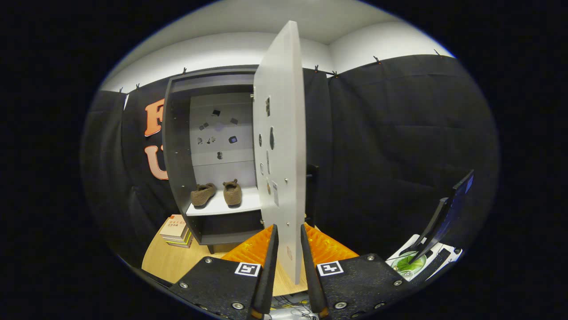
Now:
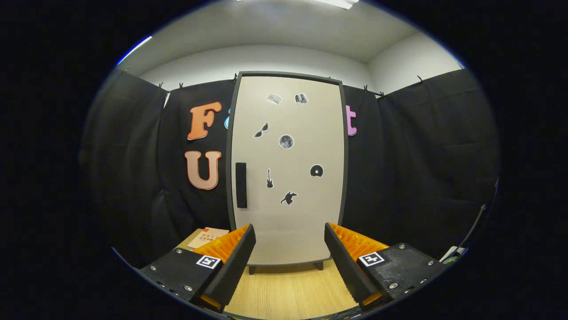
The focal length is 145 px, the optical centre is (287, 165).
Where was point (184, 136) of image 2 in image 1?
[142, 133]
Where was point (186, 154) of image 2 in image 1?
[146, 149]
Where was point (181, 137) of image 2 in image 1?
[140, 135]
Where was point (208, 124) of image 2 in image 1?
[161, 119]
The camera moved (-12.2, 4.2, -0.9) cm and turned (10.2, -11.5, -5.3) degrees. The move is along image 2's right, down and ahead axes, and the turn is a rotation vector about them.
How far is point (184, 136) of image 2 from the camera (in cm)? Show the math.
In image 1: (142, 133)
Lens distortion: too large to triangulate
Depth by eye ≈ 86.2 cm
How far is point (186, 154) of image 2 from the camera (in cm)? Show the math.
In image 1: (146, 149)
Lens distortion: too large to triangulate
Depth by eye ≈ 86.9 cm
